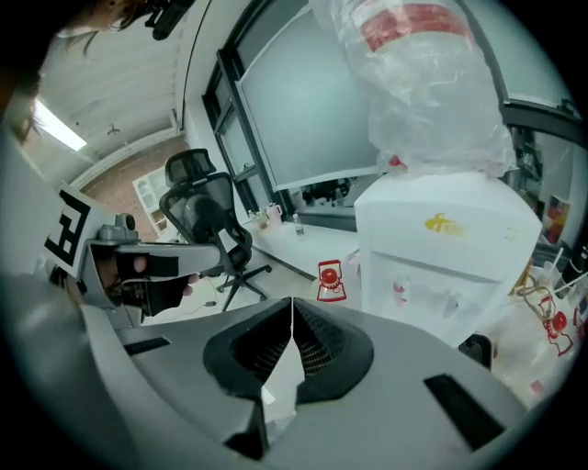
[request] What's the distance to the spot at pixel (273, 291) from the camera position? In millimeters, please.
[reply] From the lens, the spot at pixel (273, 291) is about 1206mm away.
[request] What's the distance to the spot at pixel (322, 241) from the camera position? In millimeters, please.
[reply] From the lens, the spot at pixel (322, 241) is about 977mm away.
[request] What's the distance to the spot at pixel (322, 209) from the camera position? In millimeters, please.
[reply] From the lens, the spot at pixel (322, 209) is about 1285mm away.
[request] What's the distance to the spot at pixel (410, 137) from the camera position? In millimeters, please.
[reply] From the lens, the spot at pixel (410, 137) is about 144mm away.
